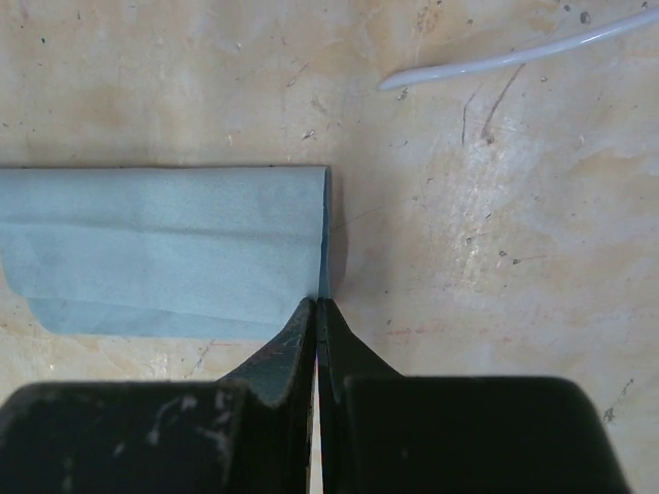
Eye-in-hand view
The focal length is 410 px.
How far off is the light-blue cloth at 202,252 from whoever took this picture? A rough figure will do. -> roughly 152 millimeters
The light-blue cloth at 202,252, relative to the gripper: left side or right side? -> left
